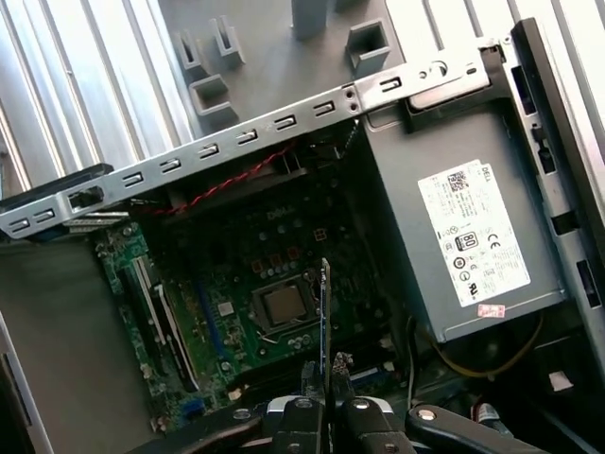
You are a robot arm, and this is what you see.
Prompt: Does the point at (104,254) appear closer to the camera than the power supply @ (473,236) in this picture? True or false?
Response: false

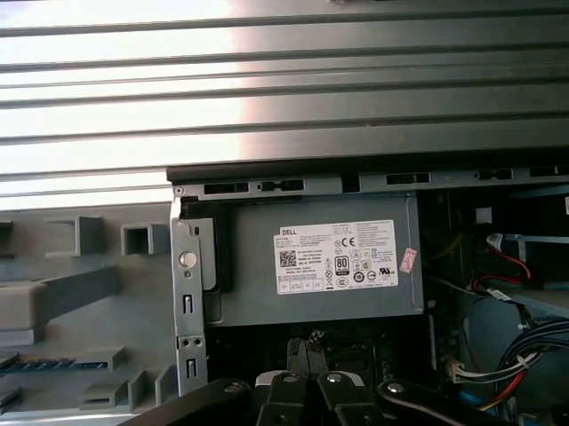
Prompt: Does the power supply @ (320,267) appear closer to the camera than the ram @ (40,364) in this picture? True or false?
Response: true

